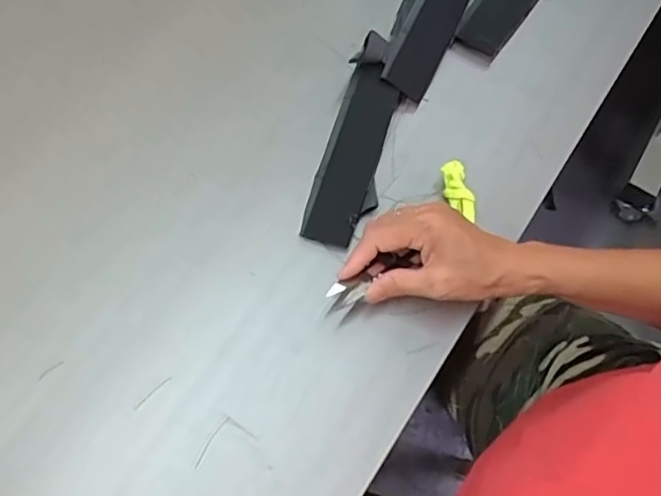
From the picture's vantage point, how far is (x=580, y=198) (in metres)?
1.198

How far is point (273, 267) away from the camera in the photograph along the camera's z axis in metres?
0.466

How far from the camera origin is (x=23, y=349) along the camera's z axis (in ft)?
1.470

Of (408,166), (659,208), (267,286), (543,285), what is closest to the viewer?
(543,285)

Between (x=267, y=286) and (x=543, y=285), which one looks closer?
(x=543, y=285)

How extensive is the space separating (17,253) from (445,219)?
1.072 feet

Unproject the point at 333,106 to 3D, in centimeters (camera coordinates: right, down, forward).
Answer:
(0.3, -13.0, 53.4)

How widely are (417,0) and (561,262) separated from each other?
10.81 inches

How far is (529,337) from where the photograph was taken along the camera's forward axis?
1.774ft

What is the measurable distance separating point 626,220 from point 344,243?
95.0 cm

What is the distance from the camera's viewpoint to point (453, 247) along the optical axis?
1.343ft

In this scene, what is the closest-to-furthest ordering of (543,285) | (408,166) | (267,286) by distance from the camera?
(543,285), (267,286), (408,166)

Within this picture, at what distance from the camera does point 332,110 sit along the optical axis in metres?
0.531

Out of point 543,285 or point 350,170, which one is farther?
point 350,170

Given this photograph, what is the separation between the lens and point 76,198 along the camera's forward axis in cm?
45.3

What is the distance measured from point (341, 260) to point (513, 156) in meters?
0.195

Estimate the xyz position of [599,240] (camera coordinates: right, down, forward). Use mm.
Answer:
(567, -15, 1225)

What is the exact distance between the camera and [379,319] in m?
0.459

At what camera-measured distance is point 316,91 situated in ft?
1.776

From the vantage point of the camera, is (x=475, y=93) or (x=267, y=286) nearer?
(x=267, y=286)

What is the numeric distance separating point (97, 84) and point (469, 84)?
12.59 inches

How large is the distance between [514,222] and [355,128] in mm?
198

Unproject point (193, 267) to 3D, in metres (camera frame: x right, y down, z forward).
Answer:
(-0.109, 0.016, 0.461)
